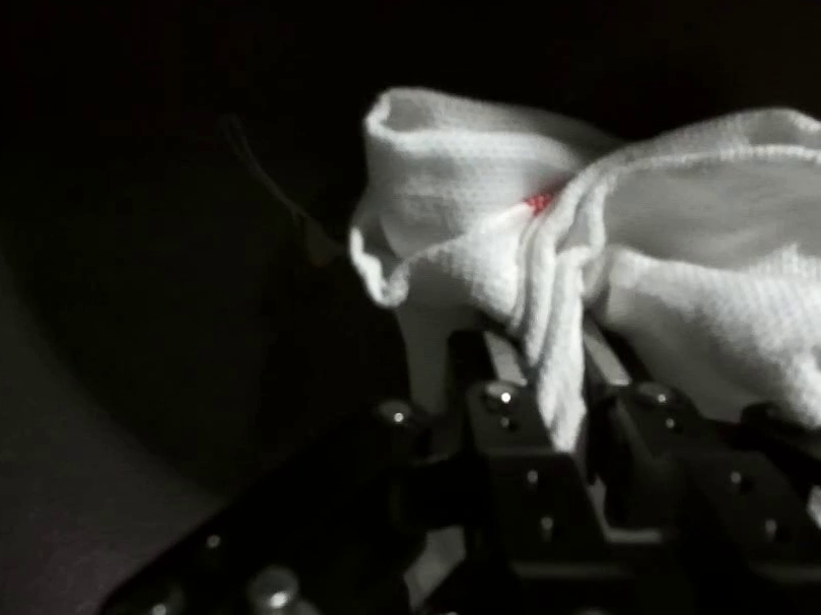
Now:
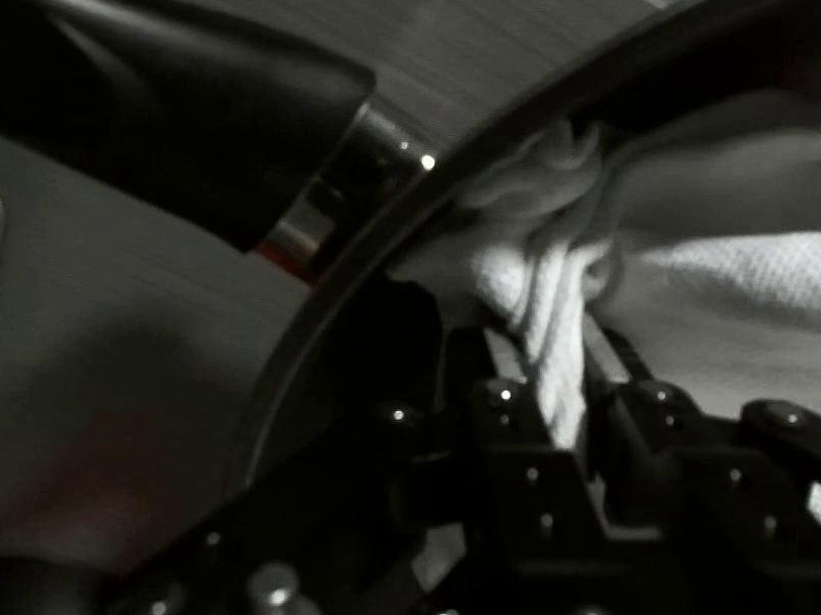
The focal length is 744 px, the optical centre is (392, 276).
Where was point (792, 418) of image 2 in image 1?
on the gripper
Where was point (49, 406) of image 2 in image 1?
out of view
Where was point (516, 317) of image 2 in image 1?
moved
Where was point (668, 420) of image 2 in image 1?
on the gripper
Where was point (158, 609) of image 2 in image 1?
on the gripper
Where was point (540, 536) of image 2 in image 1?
on the gripper
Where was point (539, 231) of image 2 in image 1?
moved
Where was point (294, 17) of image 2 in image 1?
out of view
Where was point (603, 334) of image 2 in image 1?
moved
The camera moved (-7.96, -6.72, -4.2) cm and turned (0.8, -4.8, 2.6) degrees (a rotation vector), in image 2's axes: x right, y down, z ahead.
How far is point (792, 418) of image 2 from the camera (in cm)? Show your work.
Match in image 1: it moves with the camera, so can't triangulate
Estimated depth ≈ 11.9 cm
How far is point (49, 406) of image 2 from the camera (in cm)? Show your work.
Match in image 1: out of view, so can't triangulate
Estimated depth ≈ 23.4 cm
